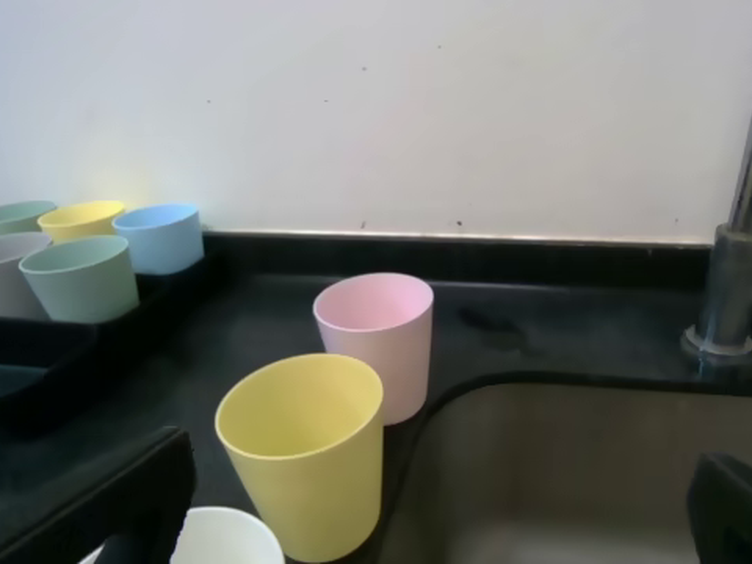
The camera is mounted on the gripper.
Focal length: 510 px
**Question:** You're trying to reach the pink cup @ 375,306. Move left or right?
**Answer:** Confirmed: left.

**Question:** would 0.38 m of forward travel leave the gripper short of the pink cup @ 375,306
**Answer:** no

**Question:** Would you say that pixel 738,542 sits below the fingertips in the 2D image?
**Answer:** Yes.

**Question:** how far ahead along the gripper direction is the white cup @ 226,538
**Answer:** Approximately 46 mm.

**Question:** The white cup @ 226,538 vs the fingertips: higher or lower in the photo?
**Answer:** The white cup @ 226,538 is lower in the photo.

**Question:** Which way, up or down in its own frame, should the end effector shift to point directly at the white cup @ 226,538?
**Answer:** Move down.

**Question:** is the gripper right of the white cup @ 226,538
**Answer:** yes

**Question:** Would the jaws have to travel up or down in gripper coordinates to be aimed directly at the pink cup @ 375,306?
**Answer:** It's down.

